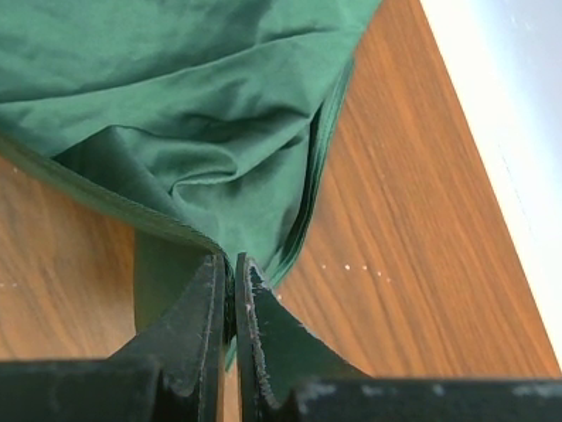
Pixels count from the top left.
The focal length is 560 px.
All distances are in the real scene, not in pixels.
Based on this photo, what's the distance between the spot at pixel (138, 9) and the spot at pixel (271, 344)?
30.9 centimeters
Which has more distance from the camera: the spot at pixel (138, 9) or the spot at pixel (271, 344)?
the spot at pixel (138, 9)
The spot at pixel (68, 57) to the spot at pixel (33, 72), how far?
2.3 centimeters
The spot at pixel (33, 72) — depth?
31.4 centimeters
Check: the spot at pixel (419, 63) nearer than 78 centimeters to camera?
yes
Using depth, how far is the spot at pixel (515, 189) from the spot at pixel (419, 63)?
13.3 centimeters
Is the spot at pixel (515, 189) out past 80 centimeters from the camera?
no
